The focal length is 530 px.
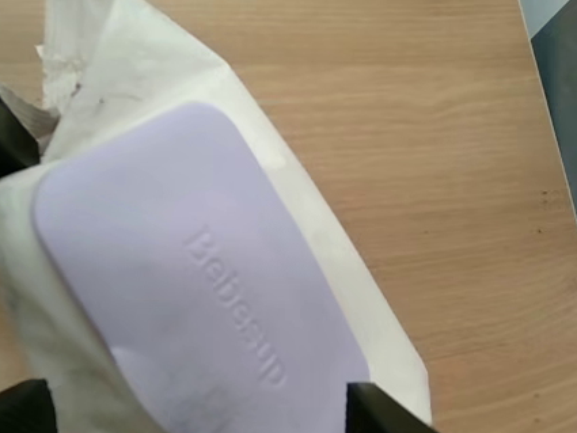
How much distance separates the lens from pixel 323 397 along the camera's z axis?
0.154m

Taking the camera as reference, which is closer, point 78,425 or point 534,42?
point 78,425

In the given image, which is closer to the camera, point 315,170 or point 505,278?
point 315,170

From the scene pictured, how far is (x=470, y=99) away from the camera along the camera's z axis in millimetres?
321

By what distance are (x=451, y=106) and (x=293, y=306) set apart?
0.204 m

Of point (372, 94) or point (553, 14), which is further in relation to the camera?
point (553, 14)

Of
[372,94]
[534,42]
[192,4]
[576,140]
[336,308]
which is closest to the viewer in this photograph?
[336,308]

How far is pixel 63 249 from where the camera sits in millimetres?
118

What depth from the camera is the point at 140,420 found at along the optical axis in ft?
0.426

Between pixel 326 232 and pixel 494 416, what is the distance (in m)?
0.163

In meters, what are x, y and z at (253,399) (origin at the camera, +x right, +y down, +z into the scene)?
(-0.010, 0.050, 0.140)

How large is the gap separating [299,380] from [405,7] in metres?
0.249

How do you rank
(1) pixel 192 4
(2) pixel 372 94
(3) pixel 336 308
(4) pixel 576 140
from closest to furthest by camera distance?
1. (3) pixel 336 308
2. (1) pixel 192 4
3. (2) pixel 372 94
4. (4) pixel 576 140

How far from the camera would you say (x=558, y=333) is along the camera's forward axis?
0.299 meters

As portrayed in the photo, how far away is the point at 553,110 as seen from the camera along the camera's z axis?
0.341 metres

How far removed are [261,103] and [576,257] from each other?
0.681 feet

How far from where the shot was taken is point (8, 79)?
0.742 ft

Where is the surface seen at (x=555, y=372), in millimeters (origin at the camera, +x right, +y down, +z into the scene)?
(148, 87, 291)

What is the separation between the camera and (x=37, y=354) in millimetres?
131

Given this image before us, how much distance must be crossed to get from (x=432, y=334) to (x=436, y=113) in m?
0.125

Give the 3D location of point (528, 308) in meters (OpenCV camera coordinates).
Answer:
(0.134, 0.052, 0.296)

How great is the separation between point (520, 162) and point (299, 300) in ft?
0.724

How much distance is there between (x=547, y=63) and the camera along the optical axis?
346 mm
